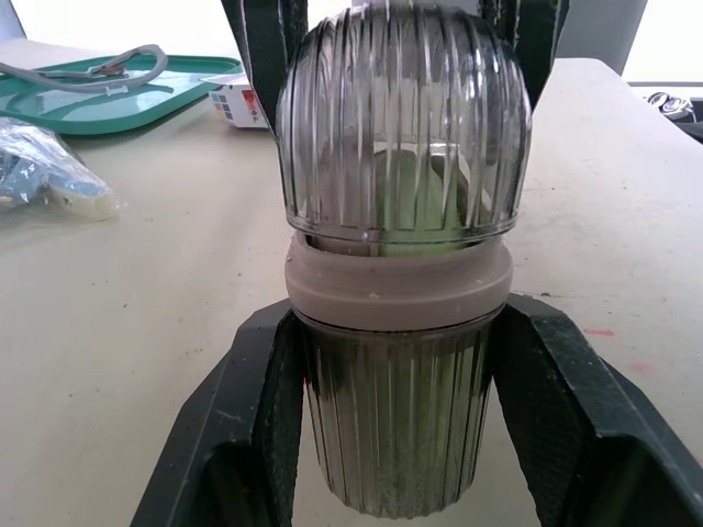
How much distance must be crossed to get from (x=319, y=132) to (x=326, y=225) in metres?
0.015

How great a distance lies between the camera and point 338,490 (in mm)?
96

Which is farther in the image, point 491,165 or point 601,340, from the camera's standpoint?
point 601,340

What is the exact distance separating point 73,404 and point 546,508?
0.150 metres

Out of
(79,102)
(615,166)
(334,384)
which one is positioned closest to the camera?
(334,384)

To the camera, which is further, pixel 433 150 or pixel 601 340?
pixel 601 340

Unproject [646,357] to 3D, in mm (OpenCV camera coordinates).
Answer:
(108, 34, 162)

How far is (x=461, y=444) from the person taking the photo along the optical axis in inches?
3.43

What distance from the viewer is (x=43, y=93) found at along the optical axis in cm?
43.7

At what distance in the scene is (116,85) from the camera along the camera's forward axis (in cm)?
42.6

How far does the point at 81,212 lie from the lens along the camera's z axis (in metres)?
0.240

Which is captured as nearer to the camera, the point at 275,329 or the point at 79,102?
the point at 275,329

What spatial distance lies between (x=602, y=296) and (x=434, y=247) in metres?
0.158

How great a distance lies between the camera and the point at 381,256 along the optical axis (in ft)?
0.215

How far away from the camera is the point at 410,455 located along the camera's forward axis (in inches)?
3.27

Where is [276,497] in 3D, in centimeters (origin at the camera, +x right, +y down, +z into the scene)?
(-1.2, 3.4, 6.2)

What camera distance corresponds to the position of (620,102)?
0.406 meters

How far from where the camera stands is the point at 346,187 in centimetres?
6.6

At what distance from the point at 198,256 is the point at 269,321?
0.151 metres

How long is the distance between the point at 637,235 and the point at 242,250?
20.8 cm

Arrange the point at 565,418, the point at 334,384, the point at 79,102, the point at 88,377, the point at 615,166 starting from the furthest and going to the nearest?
the point at 79,102, the point at 615,166, the point at 88,377, the point at 334,384, the point at 565,418

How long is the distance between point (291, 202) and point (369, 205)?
0.017 metres

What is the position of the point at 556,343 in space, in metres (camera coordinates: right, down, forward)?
(0.031, 0.012, 0.067)
